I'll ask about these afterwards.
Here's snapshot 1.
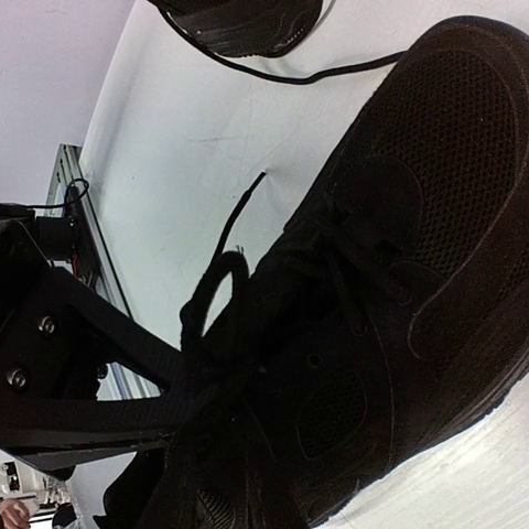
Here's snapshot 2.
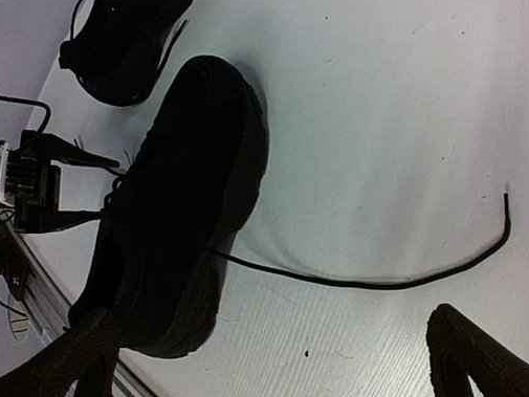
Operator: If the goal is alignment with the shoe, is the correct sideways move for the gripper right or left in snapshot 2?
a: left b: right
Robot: a: left
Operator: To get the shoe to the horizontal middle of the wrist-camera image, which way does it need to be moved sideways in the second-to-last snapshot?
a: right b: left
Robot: b: left
